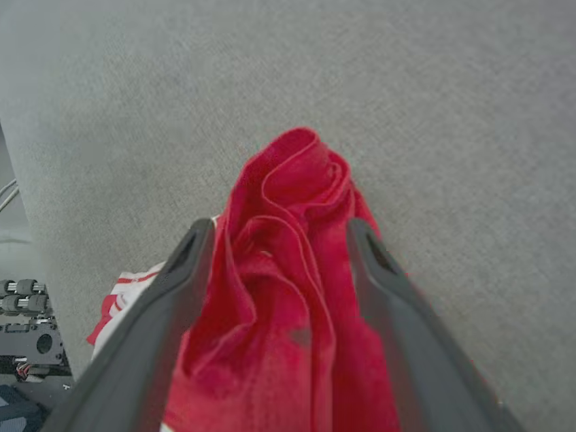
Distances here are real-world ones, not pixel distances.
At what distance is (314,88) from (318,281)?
0.133 meters

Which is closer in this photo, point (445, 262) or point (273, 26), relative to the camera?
point (445, 262)

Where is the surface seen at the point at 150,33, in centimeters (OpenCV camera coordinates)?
(-11.8, -15.6, 27.4)

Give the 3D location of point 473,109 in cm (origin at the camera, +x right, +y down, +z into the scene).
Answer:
(10.5, -6.0, 18.9)

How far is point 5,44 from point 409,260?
0.477 metres

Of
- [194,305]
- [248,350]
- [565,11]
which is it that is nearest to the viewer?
[194,305]

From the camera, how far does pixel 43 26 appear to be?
0.331m

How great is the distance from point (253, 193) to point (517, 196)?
13.1 centimetres

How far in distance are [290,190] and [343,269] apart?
44 millimetres

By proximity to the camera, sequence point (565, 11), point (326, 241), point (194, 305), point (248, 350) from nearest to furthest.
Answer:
point (194, 305) < point (248, 350) < point (326, 241) < point (565, 11)

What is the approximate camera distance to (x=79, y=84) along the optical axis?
27.5cm

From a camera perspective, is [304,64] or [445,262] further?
[304,64]

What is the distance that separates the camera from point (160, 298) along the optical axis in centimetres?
7.6

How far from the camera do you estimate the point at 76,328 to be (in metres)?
0.203

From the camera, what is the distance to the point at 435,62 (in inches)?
8.13

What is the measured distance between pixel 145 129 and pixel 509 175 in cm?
23.2

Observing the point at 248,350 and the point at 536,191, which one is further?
the point at 536,191

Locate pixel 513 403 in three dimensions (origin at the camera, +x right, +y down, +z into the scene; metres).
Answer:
(0.093, 0.077, 0.138)

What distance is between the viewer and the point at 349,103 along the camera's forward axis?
206mm

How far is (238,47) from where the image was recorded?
0.800 ft

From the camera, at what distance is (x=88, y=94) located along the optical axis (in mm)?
267

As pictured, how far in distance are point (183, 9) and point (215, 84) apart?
99 mm

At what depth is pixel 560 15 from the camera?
20.8cm
